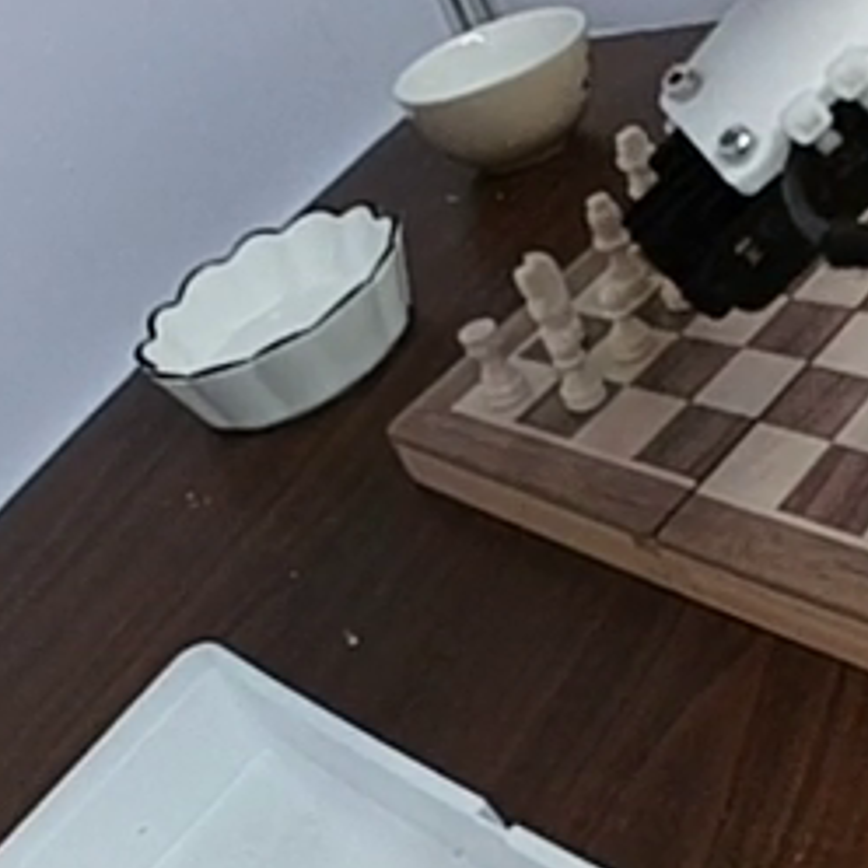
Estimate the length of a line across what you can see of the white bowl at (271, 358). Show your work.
Physical size ≈ 12.4 cm
Edges: (170, 392), (403, 249)
Apparent size = √((403 − 170)² + (392 − 249)²) = 273 px
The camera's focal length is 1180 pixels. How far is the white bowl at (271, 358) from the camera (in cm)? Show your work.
Depth = focal length × physical size ÷ apparent size = 1180 × 12.4 ÷ 273 = 53.6 cm
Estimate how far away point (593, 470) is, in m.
0.38
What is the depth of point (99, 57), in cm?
64.3
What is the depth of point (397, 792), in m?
0.30
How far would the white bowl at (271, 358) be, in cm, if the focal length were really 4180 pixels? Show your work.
Depth = focal length × physical size ÷ apparent size = 4180 × 12.4 ÷ 273 = 189.9 cm
